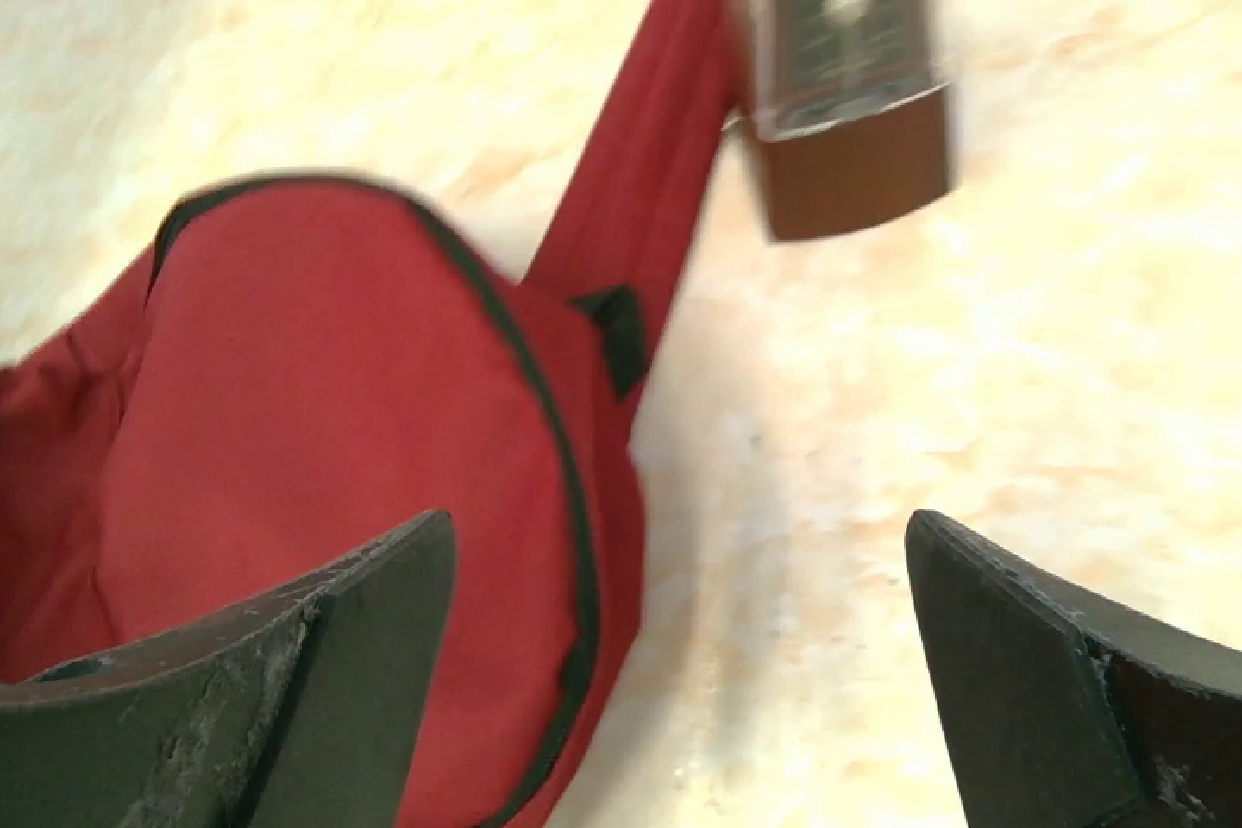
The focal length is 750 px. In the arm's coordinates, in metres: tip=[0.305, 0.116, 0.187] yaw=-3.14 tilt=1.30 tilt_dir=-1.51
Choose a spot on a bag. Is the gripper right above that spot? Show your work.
Bag: at (314, 378)
Going straight down, the gripper lands at: (771, 641)
Offset right in the image ≈ -0.155 m
Offset up in the image ≈ 0.083 m
Image right, in the arm's axes = (cos(yaw), sin(yaw)) = (cos(-3.14), sin(-3.14)) = (-1.000, -0.002)
Image up, in the arm's axes = (-sin(yaw), cos(yaw)) = (0.002, -1.000)
Move = offset right × image right + offset up × image up = -0.155 × (-1.000, -0.002) + 0.083 × (0.002, -1.000) = (0.155, -0.083) m
Goal = tip + move = (0.305, 0.116) + (0.155, -0.083) = (0.460, 0.033) m
Distance to move = √(0.155² + (-0.083)²) = 0.176 m
Lined up (within 0.02 m)? 0.176 ≥ 0.02, so no
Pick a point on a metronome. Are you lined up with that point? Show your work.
Metronome: at (849, 121)
Going straight down, the gripper lands at: (771, 641)
Offset right in the image ≈ 0.048 m
Offset up in the image ≈ 0.196 m
Image right, in the arm's axes = (cos(yaw), sin(yaw)) = (cos(-3.14), sin(-3.14)) = (-1.000, -0.002)
Image up, in the arm's axes = (-sin(yaw), cos(yaw)) = (0.002, -1.000)
Move = offset right × image right + offset up × image up = 0.048 × (-1.000, -0.002) + 0.196 × (0.002, -1.000) = (-0.048, -0.196) m
Goal = tip + move = (0.305, 0.116) + (-0.048, -0.196) = (0.257, -0.080) m
Distance to move = √((-0.048)² + (-0.196)²) = 0.202 m
Lined up (within 0.02 m)? 0.202 ≥ 0.02, so no
